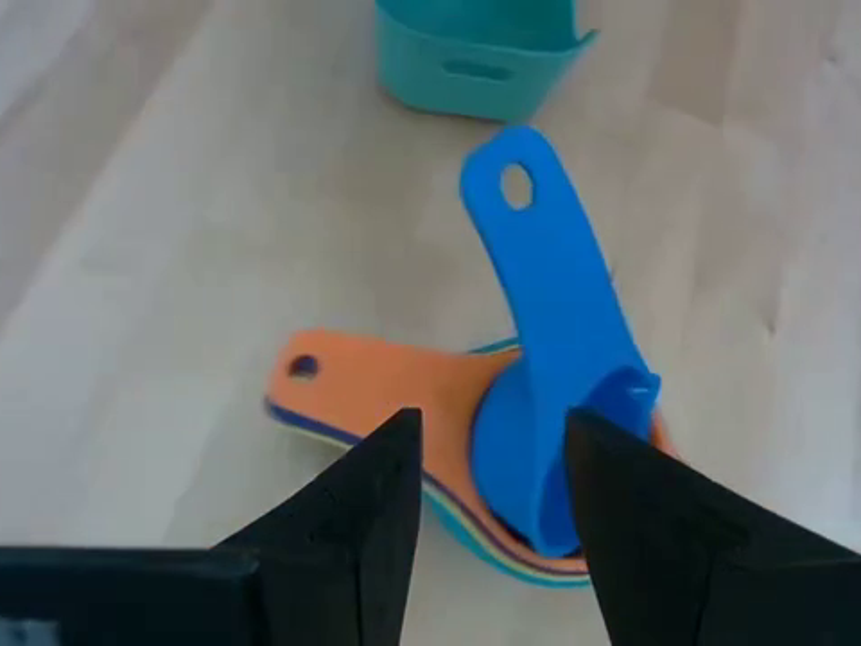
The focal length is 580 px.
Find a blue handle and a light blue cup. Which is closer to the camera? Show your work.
Blue handle: pixel (582, 366), depth ≈ 15.3 cm
Light blue cup: pixel (474, 54), depth ≈ 24.9 cm
Compare the depths: 15.3 < 24.9
Closer to the camera: blue handle
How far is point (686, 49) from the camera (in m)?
0.347
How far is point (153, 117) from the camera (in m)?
0.274
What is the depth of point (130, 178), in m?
0.263
